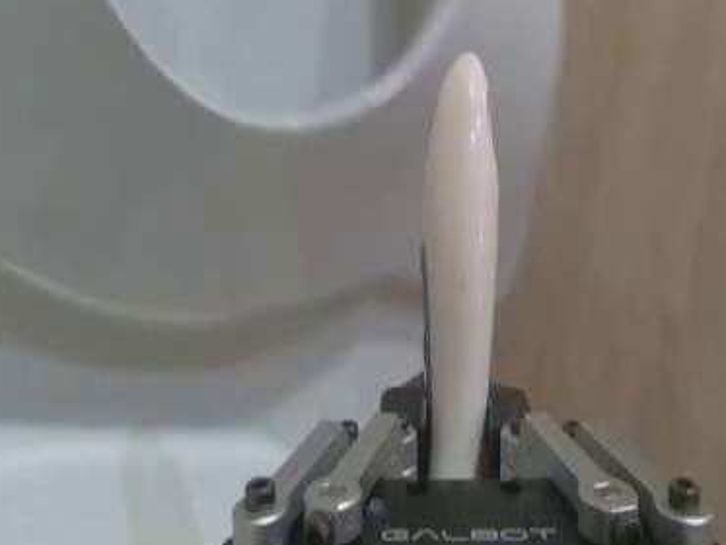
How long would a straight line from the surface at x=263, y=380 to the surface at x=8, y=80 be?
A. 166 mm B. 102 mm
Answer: A
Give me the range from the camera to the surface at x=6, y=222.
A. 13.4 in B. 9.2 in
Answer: B
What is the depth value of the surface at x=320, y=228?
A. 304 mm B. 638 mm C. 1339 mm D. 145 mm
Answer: A
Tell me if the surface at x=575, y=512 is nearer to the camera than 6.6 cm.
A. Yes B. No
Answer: B
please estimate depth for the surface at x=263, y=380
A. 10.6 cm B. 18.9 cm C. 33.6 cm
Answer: C
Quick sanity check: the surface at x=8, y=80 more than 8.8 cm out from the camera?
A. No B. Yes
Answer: B
